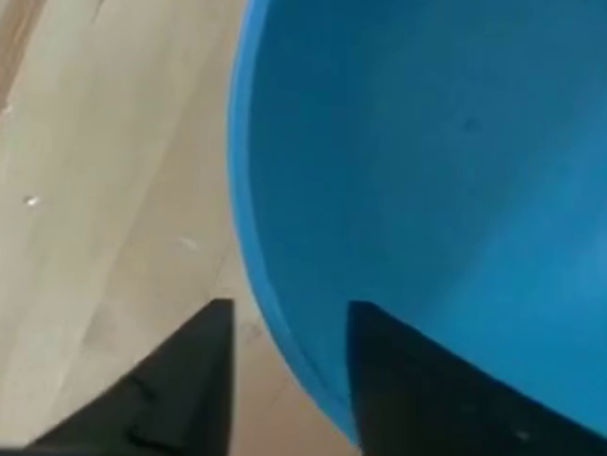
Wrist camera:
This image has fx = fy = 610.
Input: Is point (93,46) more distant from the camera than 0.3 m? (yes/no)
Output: no
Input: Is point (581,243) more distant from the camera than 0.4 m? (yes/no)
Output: no
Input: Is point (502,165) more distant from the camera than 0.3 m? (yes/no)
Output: no
